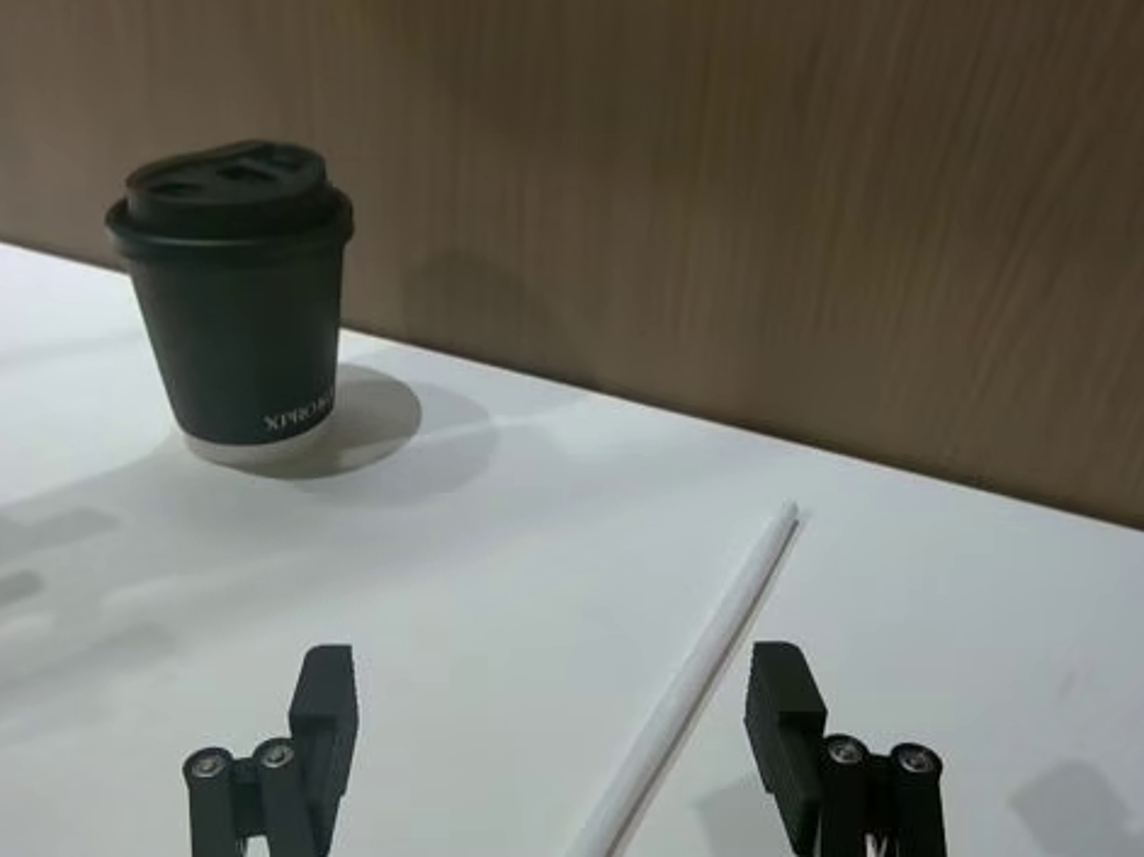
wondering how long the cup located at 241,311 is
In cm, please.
11.3 centimeters.
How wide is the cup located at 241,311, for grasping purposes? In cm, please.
Around 7.6 centimeters across.
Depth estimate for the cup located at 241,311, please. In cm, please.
Looks like 33.2 centimeters.
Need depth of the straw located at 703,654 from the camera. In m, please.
Its depth is about 0.302 meters.
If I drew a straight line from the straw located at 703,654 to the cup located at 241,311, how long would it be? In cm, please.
The distance is about 19.3 centimeters.
